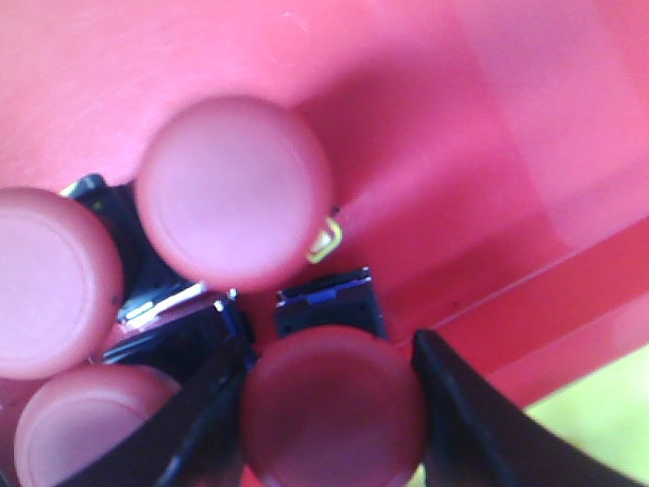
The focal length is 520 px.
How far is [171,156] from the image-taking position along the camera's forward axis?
0.324ft

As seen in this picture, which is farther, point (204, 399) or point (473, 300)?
point (473, 300)

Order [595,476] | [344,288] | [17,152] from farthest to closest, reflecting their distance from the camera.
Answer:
[17,152], [344,288], [595,476]

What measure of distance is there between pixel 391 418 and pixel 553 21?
14.1 centimetres

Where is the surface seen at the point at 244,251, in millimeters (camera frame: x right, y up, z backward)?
(-15, -2, -101)

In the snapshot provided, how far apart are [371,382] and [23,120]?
0.148 m

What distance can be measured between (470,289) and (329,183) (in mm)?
93

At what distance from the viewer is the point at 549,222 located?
0.175 meters

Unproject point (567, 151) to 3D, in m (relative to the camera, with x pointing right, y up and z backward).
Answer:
(0.080, 0.030, -0.173)

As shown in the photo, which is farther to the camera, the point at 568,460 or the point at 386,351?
the point at 386,351

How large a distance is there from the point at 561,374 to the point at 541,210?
54mm

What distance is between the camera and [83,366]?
0.347ft

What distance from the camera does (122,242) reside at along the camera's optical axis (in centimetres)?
13.6

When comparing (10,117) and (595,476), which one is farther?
(10,117)

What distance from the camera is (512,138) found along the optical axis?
173mm

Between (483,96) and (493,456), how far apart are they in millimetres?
131

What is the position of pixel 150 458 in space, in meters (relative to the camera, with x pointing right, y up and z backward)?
(-0.023, -0.029, -0.071)

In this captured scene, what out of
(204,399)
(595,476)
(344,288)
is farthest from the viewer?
(344,288)

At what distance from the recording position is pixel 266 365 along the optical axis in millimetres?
100

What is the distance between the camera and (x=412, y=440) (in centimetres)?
9.6

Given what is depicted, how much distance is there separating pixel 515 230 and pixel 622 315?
0.041m

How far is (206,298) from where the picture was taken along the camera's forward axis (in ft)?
0.485

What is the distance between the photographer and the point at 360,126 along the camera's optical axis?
0.173m
